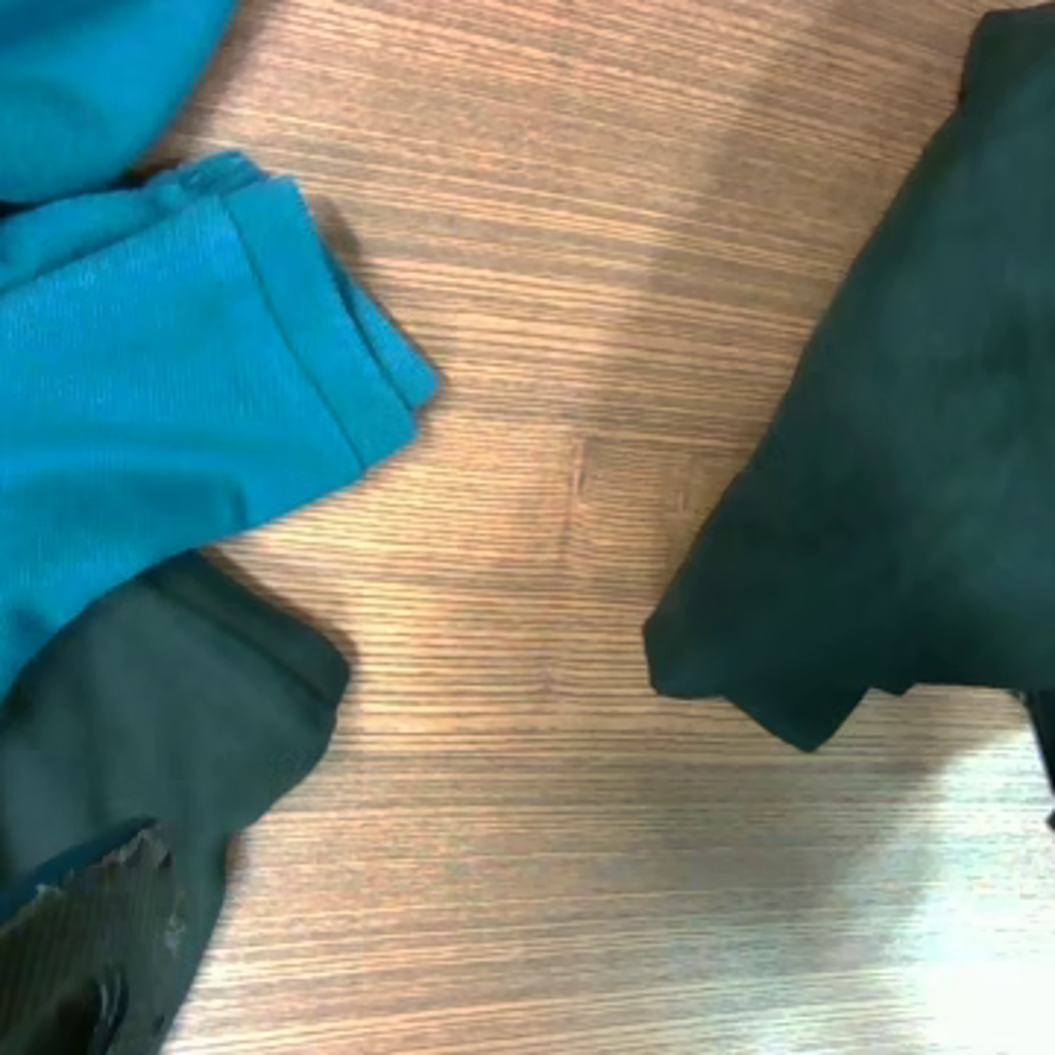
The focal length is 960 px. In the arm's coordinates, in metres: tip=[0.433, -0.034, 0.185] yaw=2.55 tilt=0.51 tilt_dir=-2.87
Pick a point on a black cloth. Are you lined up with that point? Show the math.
Black cloth: at (974, 526)
Going straight down, the gripper lands at: (413, 595)
Error right in the image ≈ 0.137 m
Error up in the image ≈ 0.024 m
Image right, in the arm's axes = (cos(yaw), sin(yaw)) = (cos(2.55), sin(2.55)) = (-0.830, 0.558)
Image up, in the arm's axes = (-sin(yaw), cos(yaw)) = (-0.558, -0.830)
Move = error right × image right + error up × image up = 0.137 × (-0.830, 0.558) + 0.024 × (-0.558, -0.830) = (-0.127, 0.057) m
New position = tip + move = (0.433, -0.034) + (-0.127, 0.057) = (0.306, 0.023) m
Distance to move = √((-0.127)² + 0.057²) = 0.139 m
Lined up (within 0.02 m)? 0.139 ≥ 0.02, so no
